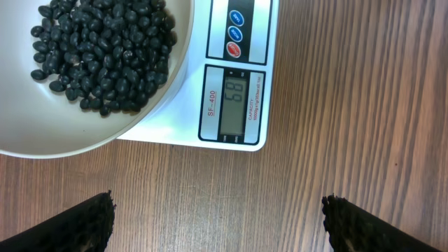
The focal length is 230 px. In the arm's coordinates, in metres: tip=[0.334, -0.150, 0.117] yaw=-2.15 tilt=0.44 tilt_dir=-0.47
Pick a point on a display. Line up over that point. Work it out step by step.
Display: at (232, 115)
Where the gripper would land: (230, 159)
Gap right in the image ≈ 0.002 m
Gap up in the image ≈ 0.042 m
Image right, in the arm's axes = (cos(yaw), sin(yaw)) = (cos(-2.15), sin(-2.15)) = (-0.547, -0.837)
Image up, in the arm's axes = (-sin(yaw), cos(yaw)) = (0.837, -0.547)
Move = gap right × image right + gap up × image up = 0.002 × (-0.547, -0.837) + 0.042 × (0.837, -0.547) = (0.034, -0.025) m
Goal = tip + move = (0.334, -0.150) + (0.034, -0.025) = (0.368, -0.175) m
Distance to move = √(0.034² + (-0.025)²) = 0.042 m
Lined up to begin with (within 0.02 m)? 0.042 ≥ 0.02, so no
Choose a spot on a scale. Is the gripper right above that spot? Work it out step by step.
Scale: at (211, 115)
Where the gripper would land: (230, 159)
Gap right in the image ≈ -0.017 m
Gap up in the image ≈ 0.043 m
Image right, in the arm's axes = (cos(yaw), sin(yaw)) = (cos(-2.15), sin(-2.15)) = (-0.547, -0.837)
Image up, in the arm's axes = (-sin(yaw), cos(yaw)) = (0.837, -0.547)
Move = gap right × image right + gap up × image up = -0.017 × (-0.547, -0.837) + 0.043 × (0.837, -0.547) = (0.045, -0.009) m
Goal = tip + move = (0.334, -0.150) + (0.045, -0.009) = (0.379, -0.159) m
Distance to move = √(0.045² + (-0.009)²) = 0.046 m
Lined up (within 0.02 m)? 0.046 ≥ 0.02, so no
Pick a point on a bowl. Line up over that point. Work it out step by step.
Bowl: at (49, 130)
Where the gripper would land: (230, 159)
Gap right in the image ≈ -0.126 m
Gap up in the image ≈ 0.029 m
Image right, in the arm's axes = (cos(yaw), sin(yaw)) = (cos(-2.15), sin(-2.15)) = (-0.547, -0.837)
Image up, in the arm's axes = (-sin(yaw), cos(yaw)) = (0.837, -0.547)
Move = gap right × image right + gap up × image up = -0.126 × (-0.547, -0.837) + 0.029 × (0.837, -0.547) = (0.093, 0.090) m
Goal = tip + move = (0.334, -0.150) + (0.093, 0.090) = (0.427, -0.060) m
Distance to move = √(0.093² + 0.090²) = 0.129 m
Lined up to begin with (within 0.02 m)? 0.129 ≥ 0.02, so no
